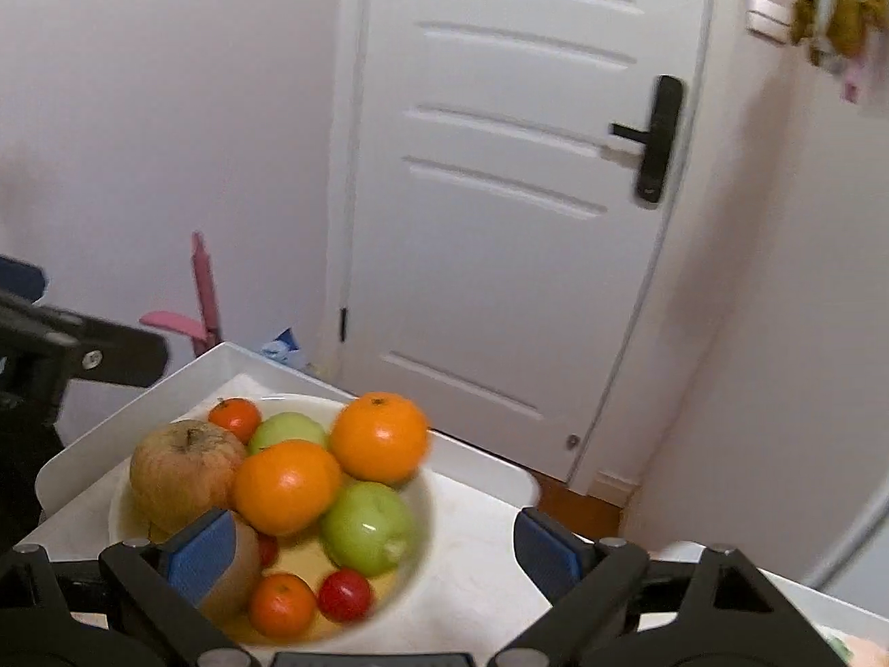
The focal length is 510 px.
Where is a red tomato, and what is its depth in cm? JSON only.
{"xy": [344, 594], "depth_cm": 24.2}
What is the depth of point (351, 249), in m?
1.31
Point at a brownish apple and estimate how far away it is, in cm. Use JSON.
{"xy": [184, 470], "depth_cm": 25.2}
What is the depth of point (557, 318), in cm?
112.2
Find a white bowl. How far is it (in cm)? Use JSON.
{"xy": [423, 521], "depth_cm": 29.3}
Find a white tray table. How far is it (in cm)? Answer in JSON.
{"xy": [487, 528], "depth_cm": 31.7}
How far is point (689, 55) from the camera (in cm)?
66.3
